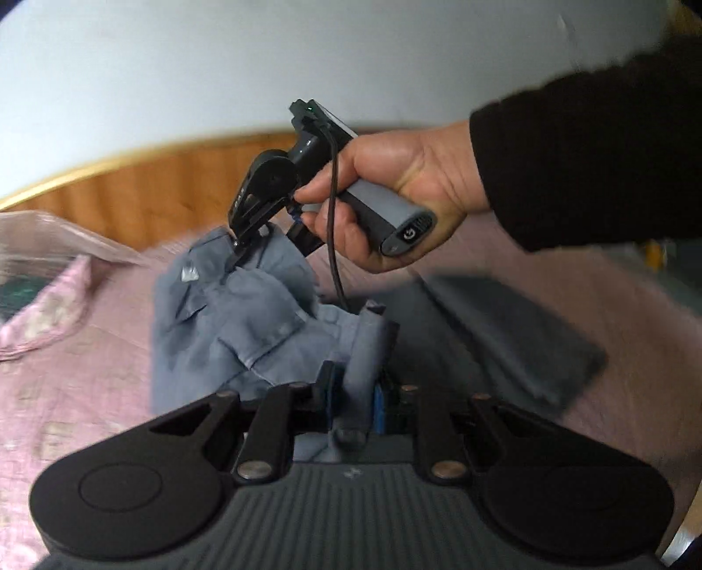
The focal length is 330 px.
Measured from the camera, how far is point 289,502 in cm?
5.2

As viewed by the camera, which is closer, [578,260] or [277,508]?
[277,508]

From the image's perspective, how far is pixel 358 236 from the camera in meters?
0.234

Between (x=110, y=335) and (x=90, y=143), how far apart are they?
0.373m

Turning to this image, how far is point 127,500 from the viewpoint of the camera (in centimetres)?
4.3

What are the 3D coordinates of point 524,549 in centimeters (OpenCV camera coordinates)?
(2.9, 4.2, 3.7)

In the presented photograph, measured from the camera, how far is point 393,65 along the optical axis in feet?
1.949

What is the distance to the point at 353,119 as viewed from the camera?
2.092 feet

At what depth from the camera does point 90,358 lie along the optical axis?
35.6 centimetres

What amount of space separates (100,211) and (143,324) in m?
0.273

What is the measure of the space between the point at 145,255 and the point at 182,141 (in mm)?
244

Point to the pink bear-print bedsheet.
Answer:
(66, 394)

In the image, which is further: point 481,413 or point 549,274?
point 549,274

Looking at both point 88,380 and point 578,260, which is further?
point 578,260

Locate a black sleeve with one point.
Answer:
[591,154]

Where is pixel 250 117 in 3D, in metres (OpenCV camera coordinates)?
(-0.200, -0.356, 0.549)

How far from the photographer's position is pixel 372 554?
0.133ft

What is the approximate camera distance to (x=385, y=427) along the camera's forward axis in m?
0.098

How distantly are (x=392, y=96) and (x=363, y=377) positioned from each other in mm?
712
